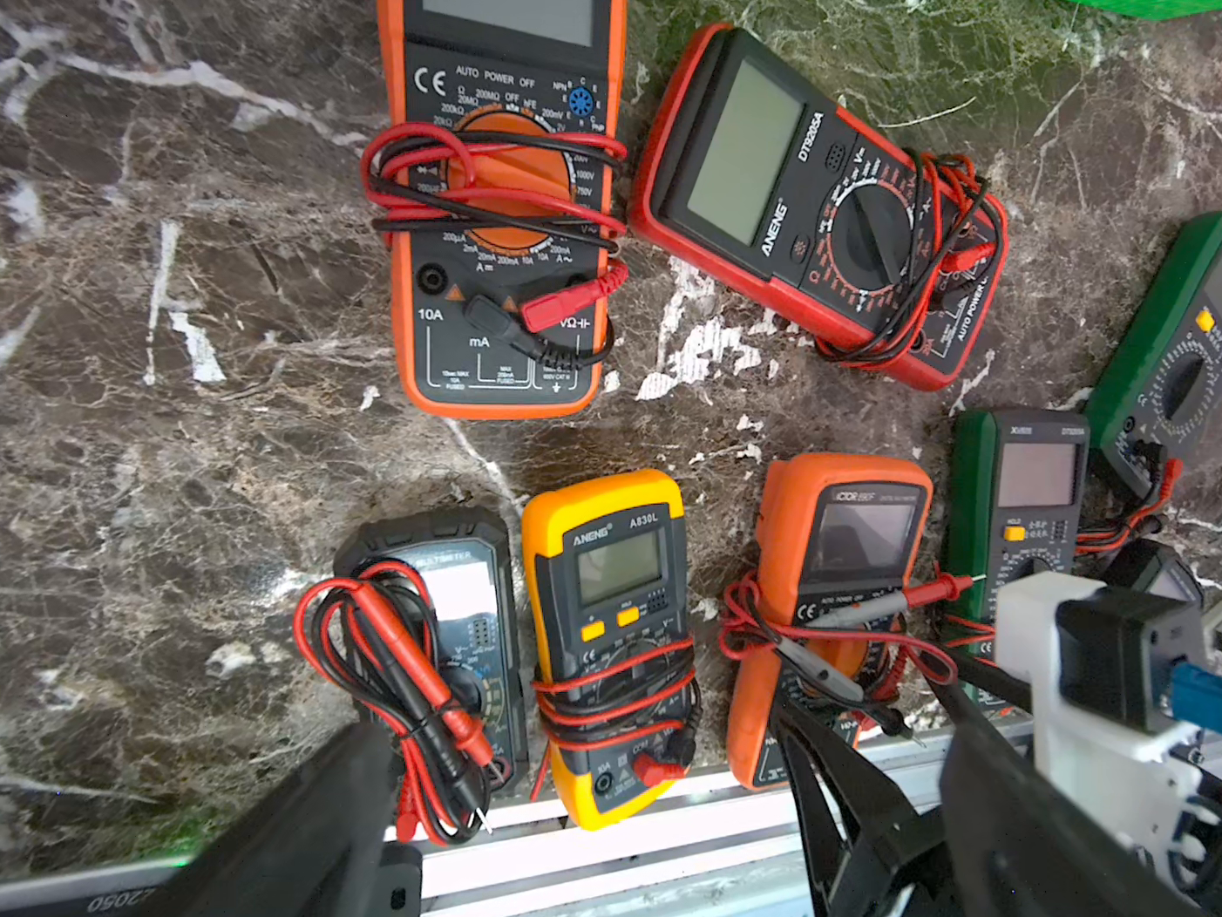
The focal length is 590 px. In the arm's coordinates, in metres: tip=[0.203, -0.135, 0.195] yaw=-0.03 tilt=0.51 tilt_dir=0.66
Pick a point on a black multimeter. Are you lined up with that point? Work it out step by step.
Black multimeter: pixel (454, 545)
Going straight down, the gripper lands at: (506, 485)
Error right in the picture ≈ -0.024 m
Error up in the picture ≈ -0.015 m
Picture right, in the arm's axes = (cos(yaw), sin(yaw)) = (cos(-0.03), sin(-0.03)) = (1.000, -0.030)
Picture up, in the arm's axes = (-sin(yaw), cos(yaw)) = (0.030, 1.000)
Move = error right * picture right + error up * picture up = -0.024 * (1.000, -0.030) + (-0.015) * (0.030, 1.000) = (-0.024, -0.014) m
New position = tip + move = (0.203, -0.135) + (-0.024, -0.014) = (0.179, -0.149) m
Distance to move = sqrt((-0.024)^2 + (-0.014)^2) = 0.028 m
Lined up (within 0.02 m)? 0.028 >= 0.02, so no
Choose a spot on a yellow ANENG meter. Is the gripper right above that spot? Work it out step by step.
Yellow ANENG meter: pixel (617, 690)
Going straight down, the gripper lands at: (506, 485)
Error right in the picture ≈ 0.036 m
Error up in the picture ≈ -0.077 m
Picture right, in the arm's axes = (cos(yaw), sin(yaw)) = (cos(-0.03), sin(-0.03)) = (1.000, -0.030)
Picture up, in the arm's axes = (-sin(yaw), cos(yaw)) = (0.030, 1.000)
Move = error right * picture right + error up * picture up = 0.036 * (1.000, -0.030) + (-0.077) * (0.030, 1.000) = (0.034, -0.078) m
New position = tip + move = (0.203, -0.135) + (0.034, -0.078) = (0.237, -0.213) m
Distance to move = sqrt(0.034^2 + (-0.078)^2) = 0.085 m
Lined up (within 0.02 m)? 0.085 >= 0.02, so no
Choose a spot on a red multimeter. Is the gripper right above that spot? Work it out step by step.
Red multimeter: pixel (774, 193)
Going straight down, the gripper lands at: (506, 485)
Error right in the picture ≈ 0.111 m
Error up in the picture ≈ 0.117 m
Picture right, in the arm's axes = (cos(yaw), sin(yaw)) = (cos(-0.03), sin(-0.03)) = (1.000, -0.030)
Picture up, in the arm's axes = (-sin(yaw), cos(yaw)) = (0.030, 1.000)
Move = error right * picture right + error up * picture up = 0.111 * (1.000, -0.030) + 0.117 * (0.030, 1.000) = (0.115, 0.114) m
New position = tip + move = (0.203, -0.135) + (0.115, 0.114) = (0.318, -0.021) m
Distance to move = sqrt(0.115^2 + 0.114^2) = 0.162 m
Lined up (within 0.02 m)? 0.162 >= 0.02, so no
